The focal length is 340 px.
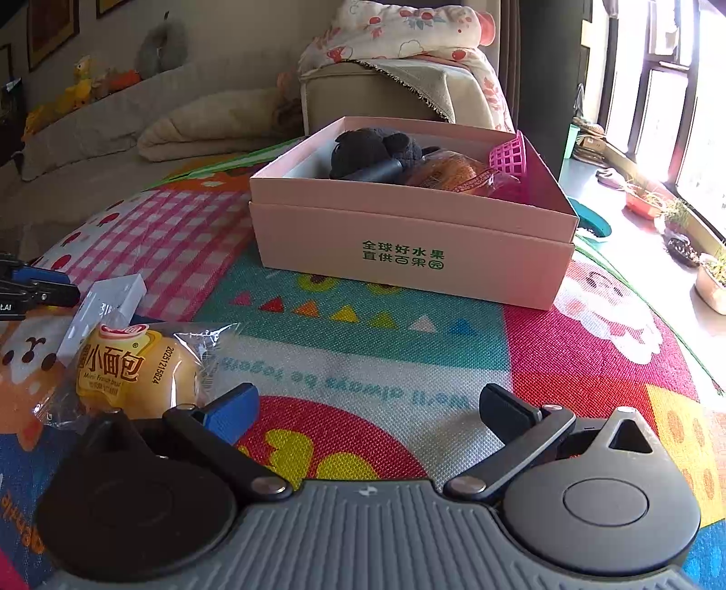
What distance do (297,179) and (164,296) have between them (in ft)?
0.420

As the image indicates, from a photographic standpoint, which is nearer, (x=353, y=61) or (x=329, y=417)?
(x=329, y=417)

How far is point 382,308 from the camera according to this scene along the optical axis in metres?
0.202

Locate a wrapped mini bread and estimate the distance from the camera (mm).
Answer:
[131, 372], 115 mm

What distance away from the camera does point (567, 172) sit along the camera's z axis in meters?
2.075

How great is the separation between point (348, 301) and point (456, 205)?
8.6cm

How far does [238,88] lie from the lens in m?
0.907

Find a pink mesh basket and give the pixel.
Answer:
(511,161)

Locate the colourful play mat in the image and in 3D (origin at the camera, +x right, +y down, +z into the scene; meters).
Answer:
(363, 363), at (-0.002, 0.029, 0.171)

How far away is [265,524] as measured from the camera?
0.147ft

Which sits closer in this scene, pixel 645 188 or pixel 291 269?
pixel 291 269

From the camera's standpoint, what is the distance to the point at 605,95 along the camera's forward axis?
2.257 meters

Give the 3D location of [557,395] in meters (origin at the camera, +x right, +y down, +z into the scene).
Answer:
(0.096, 0.046, 0.149)

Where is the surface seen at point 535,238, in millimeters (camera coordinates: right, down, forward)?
(91, -37, 167)

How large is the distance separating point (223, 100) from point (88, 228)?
21.14 inches

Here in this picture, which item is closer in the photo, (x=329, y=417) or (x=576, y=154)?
(x=329, y=417)

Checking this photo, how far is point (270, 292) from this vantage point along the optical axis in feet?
0.699

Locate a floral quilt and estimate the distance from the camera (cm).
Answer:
(408, 36), 38.6 cm

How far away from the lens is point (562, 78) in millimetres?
680

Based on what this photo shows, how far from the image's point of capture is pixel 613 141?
234.7 centimetres

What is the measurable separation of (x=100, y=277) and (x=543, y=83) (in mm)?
1032

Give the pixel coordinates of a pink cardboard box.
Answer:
(408, 245)
